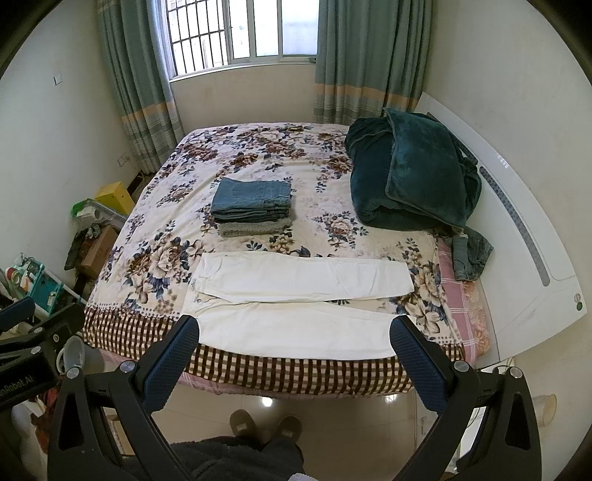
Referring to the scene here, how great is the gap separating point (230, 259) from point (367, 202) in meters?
0.610

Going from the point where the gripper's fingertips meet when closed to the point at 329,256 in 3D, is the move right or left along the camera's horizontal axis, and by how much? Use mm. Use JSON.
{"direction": "right", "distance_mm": 136}

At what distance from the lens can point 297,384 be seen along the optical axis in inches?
24.98

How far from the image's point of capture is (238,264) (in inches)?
34.66

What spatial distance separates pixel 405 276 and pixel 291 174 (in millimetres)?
792

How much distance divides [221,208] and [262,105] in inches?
55.78

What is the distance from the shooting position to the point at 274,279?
838mm

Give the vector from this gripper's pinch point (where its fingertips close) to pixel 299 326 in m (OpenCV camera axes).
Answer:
(0.015, 0.217, 0.603)

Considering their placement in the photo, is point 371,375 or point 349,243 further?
point 349,243

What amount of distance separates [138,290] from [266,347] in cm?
60.8

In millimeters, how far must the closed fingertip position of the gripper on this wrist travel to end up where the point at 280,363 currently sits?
624

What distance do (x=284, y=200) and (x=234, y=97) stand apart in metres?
1.482

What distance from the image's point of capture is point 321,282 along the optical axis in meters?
0.832

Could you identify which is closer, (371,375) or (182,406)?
(371,375)

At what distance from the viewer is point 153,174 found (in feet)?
7.004

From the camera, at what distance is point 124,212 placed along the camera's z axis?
1607 millimetres

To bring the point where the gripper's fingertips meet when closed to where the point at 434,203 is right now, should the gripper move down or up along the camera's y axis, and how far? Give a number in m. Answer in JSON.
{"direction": "up", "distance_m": 0.228}

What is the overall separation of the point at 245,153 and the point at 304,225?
70.9 centimetres

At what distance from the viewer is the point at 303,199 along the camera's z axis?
110.0 centimetres

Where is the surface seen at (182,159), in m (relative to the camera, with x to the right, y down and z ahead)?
(-0.785, -0.633, 1.361)

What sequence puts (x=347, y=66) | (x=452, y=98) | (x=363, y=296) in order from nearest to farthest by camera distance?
(x=363, y=296), (x=452, y=98), (x=347, y=66)

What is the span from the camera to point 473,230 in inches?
34.79

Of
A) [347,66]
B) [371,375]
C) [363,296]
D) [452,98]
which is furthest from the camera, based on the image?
[347,66]

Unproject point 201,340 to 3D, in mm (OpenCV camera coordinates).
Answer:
(-318, 307, 681)

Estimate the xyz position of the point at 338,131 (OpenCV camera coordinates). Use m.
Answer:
(0.326, -0.890, 1.526)

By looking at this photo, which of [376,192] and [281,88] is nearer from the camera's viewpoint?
[376,192]

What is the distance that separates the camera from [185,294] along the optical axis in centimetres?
79.9
